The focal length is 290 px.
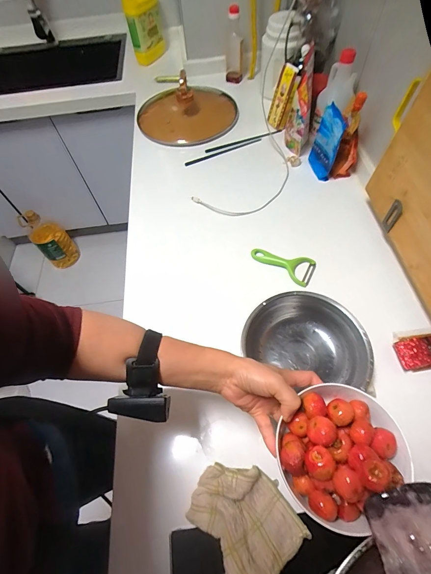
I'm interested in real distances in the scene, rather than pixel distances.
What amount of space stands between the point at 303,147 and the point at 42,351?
0.81 m

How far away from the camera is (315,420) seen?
32.3 cm

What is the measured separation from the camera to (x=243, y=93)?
1.02 m

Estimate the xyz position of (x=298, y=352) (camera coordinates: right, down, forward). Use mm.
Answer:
(153, 120, 538)

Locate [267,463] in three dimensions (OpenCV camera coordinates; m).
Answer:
(0.078, 0.264, 0.437)

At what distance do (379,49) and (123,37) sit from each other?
1.15 meters

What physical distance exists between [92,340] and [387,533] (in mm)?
318

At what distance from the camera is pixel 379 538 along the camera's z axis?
0.788 ft

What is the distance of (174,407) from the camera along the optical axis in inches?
19.86

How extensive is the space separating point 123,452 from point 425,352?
53.0 cm

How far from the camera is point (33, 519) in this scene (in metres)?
0.28

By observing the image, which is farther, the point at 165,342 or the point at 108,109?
the point at 108,109

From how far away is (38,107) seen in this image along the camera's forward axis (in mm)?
1071

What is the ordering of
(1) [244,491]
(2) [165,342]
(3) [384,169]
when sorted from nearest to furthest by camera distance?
(2) [165,342], (1) [244,491], (3) [384,169]

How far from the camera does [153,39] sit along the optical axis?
42.21 inches

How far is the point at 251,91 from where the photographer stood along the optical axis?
40.32 inches

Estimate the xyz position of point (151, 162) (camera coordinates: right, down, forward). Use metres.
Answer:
(-0.170, -0.331, 0.774)

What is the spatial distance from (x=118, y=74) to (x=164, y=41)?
0.24 m

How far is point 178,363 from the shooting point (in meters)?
0.34

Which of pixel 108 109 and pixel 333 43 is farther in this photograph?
pixel 108 109

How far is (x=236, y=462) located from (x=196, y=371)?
20.3cm

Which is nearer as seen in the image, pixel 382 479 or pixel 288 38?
pixel 382 479

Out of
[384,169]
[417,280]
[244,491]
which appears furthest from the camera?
[384,169]
